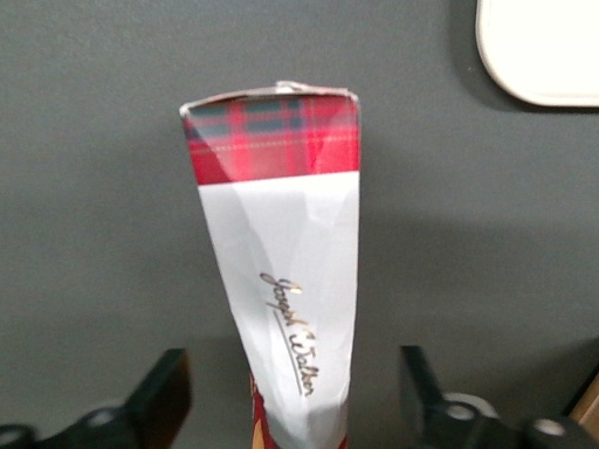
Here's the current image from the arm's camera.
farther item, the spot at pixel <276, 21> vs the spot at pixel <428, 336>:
The spot at pixel <428, 336>
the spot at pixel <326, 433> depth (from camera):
11.2 centimeters
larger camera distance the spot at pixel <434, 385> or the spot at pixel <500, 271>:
The spot at pixel <500, 271>
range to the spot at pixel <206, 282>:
21.7 centimeters
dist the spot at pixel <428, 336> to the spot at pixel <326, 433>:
12.7 centimeters
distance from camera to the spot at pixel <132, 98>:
19.6 centimeters
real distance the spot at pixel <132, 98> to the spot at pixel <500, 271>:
18.8 centimeters
